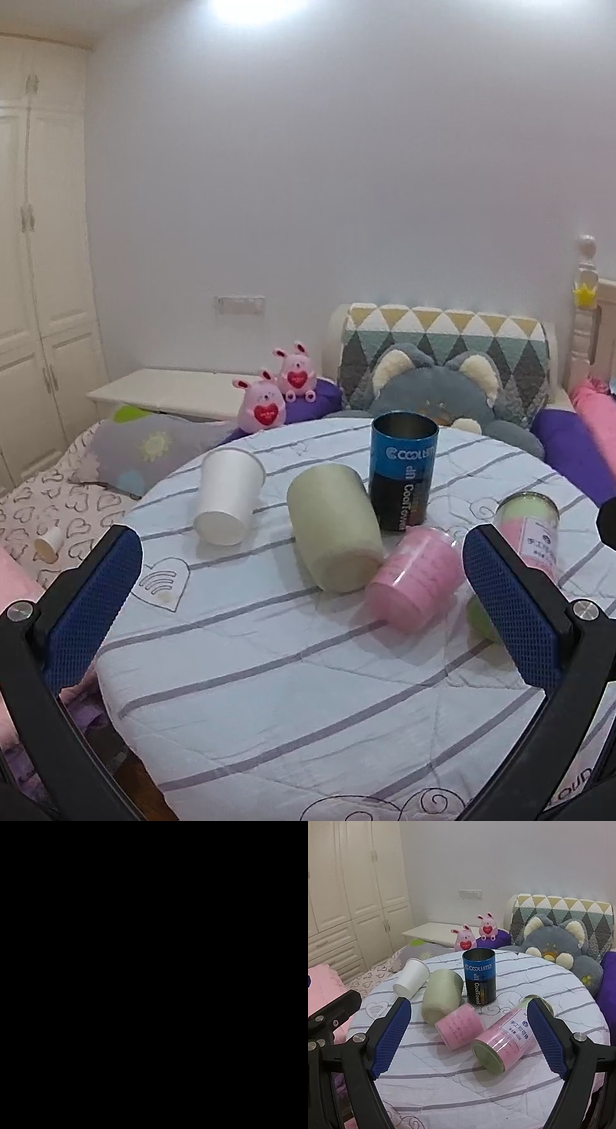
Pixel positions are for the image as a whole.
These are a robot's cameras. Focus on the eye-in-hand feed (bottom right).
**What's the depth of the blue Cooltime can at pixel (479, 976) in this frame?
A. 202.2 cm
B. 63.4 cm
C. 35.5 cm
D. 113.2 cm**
C

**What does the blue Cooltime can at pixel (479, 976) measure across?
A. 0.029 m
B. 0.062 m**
B

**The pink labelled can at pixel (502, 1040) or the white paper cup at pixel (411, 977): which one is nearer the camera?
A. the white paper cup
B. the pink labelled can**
B

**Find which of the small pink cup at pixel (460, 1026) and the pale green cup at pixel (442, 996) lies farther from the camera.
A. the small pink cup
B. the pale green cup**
B

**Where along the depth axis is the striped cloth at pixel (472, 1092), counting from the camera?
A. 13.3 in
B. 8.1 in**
B

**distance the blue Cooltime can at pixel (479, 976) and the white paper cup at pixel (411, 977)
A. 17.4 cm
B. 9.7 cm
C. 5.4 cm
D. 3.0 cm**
A

